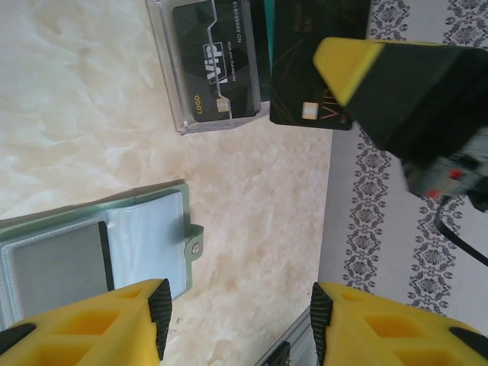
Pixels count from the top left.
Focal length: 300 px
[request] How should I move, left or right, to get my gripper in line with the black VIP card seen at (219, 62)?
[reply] Left.
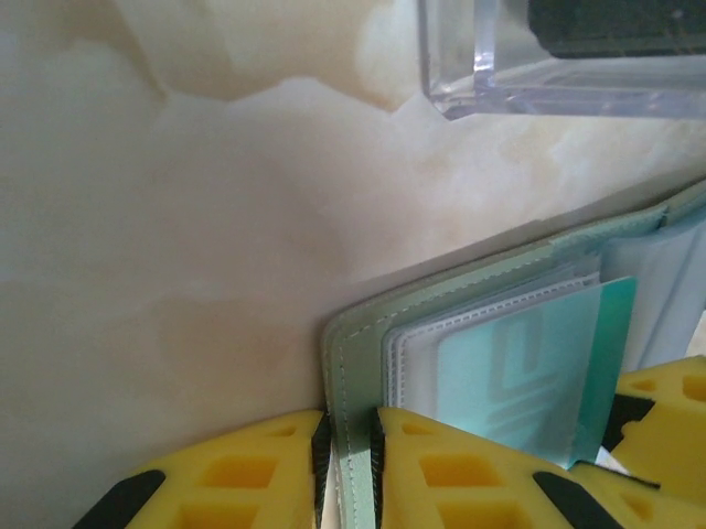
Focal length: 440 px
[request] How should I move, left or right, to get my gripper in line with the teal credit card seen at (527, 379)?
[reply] Right.
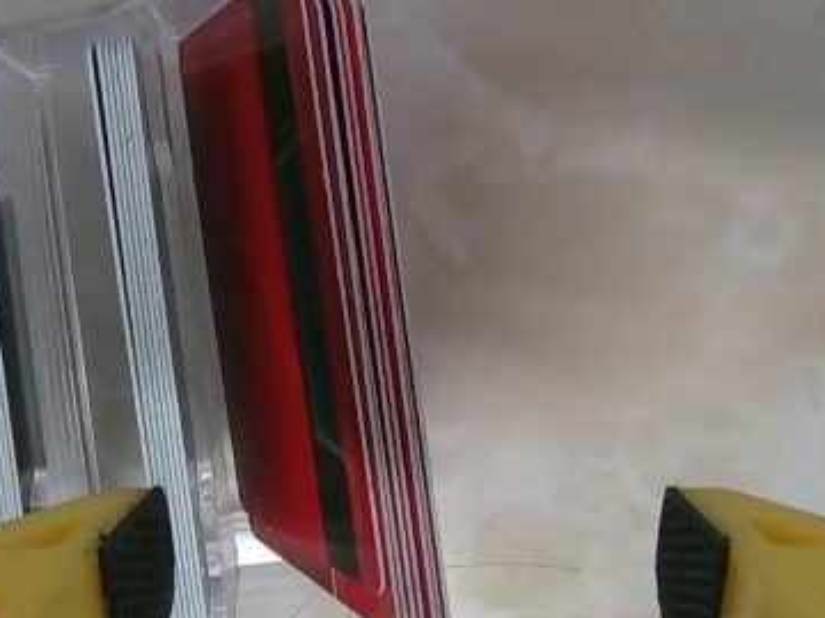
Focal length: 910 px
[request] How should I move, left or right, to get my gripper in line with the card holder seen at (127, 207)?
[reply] Left.
